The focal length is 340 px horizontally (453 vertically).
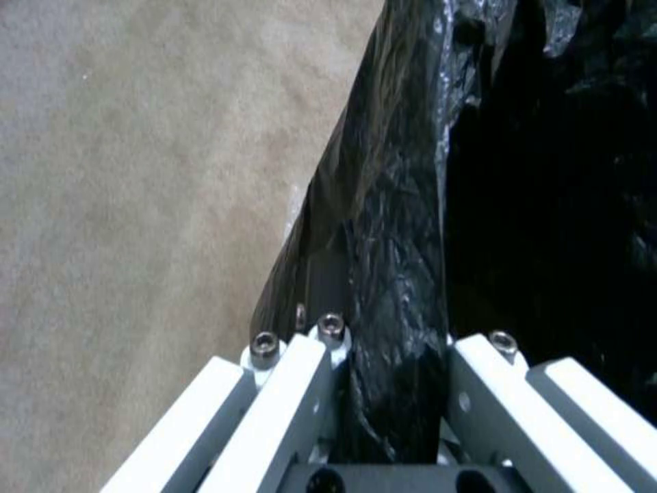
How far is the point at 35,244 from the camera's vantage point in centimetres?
39.9

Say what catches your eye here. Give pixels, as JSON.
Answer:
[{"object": "bag", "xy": [389, 288]}]

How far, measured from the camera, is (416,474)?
0.182 feet

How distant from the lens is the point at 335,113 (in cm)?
75.9

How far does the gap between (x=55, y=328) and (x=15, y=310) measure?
4.1 centimetres

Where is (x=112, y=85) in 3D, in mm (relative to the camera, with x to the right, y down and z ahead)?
(-342, -189, 524)

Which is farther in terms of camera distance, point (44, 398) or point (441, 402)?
point (44, 398)

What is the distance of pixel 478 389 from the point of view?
0.072 metres

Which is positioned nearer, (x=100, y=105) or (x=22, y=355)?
(x=22, y=355)

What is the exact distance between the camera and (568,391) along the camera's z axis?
69mm

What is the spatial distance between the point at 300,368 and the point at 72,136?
54.4 centimetres

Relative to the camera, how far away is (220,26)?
0.685m

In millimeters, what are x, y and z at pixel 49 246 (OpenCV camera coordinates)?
(-342, 2, 405)

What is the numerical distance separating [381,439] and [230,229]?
0.479m

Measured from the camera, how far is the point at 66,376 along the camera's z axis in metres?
0.368

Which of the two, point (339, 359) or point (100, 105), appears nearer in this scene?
point (339, 359)

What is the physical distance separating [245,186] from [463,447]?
20.89 inches

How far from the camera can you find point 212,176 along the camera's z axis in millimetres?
547
